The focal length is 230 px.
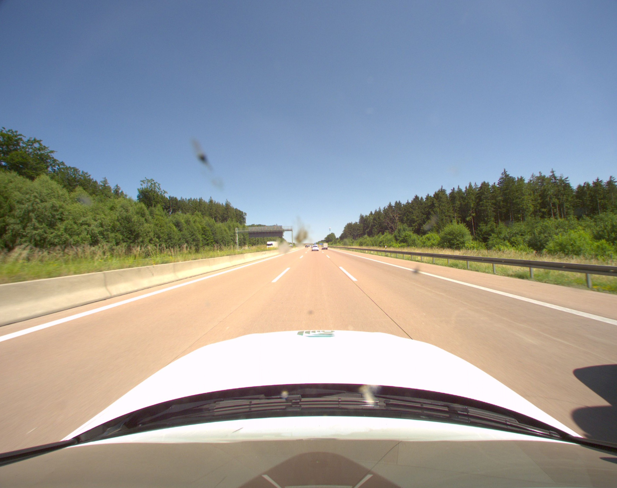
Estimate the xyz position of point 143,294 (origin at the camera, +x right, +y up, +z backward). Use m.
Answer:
(-5.64, -1.69, -7.69)

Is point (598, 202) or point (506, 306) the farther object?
point (598, 202)

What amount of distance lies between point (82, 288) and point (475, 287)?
1205 centimetres

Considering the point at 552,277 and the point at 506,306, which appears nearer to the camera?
the point at 506,306

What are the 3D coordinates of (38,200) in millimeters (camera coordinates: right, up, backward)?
(-36047, 5396, -30293)

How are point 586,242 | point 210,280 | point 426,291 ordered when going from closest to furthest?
point 426,291
point 210,280
point 586,242

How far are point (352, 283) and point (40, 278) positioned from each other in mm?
8887

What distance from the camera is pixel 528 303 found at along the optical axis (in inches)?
220

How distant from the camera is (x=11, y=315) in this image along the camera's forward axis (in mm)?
4867

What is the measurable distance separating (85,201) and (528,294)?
61.2 m

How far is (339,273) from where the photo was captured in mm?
12111

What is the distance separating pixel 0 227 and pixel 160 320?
44.3m

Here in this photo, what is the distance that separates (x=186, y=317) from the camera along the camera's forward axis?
506cm

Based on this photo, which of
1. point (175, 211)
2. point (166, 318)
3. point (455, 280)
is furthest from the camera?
point (175, 211)

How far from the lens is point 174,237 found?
62.2 m

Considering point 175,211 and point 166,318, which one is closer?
point 166,318

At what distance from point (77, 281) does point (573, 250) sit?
36.5m

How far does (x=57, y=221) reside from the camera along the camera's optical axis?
3424 cm

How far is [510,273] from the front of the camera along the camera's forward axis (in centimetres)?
1092

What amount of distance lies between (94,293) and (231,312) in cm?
470

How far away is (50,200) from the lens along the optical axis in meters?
32.2

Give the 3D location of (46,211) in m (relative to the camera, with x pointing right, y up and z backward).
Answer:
(-37.20, 4.23, -32.27)

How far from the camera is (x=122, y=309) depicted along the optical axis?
5852 mm
